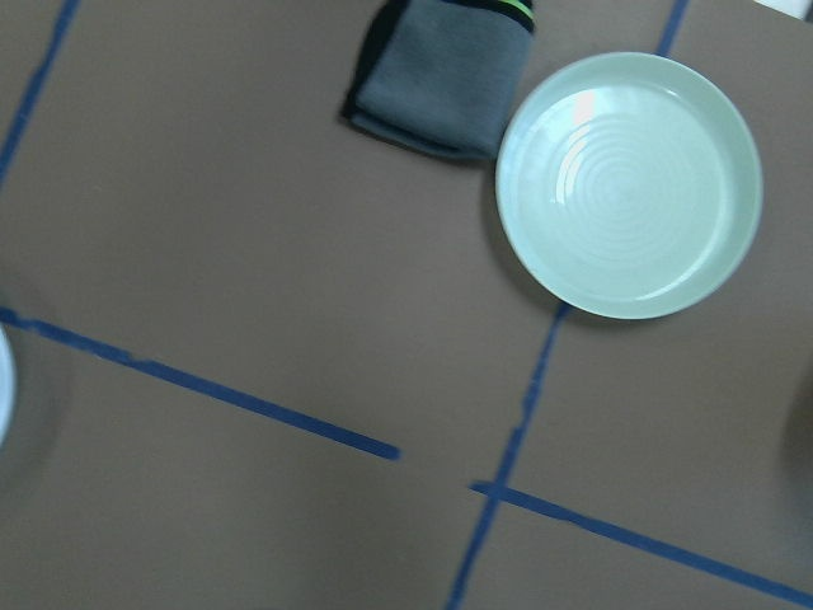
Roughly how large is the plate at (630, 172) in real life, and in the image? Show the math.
Actual size ≈ 19.2 cm
Opposite edges: (629, 52), (629, 318)
Apparent size = 318 - 52 = 266 px
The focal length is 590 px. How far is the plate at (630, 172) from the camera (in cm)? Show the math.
Distance from the camera = focal length × actual size / apparent size = 590 × 19.2 / 266 = 42.6 cm
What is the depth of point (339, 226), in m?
0.41
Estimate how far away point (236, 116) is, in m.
0.41
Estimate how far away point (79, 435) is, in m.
0.40
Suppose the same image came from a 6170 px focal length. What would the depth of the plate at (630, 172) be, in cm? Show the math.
Distance from the camera = focal length × actual size / apparent size = 6170 × 19.2 / 266 = 445.4 cm
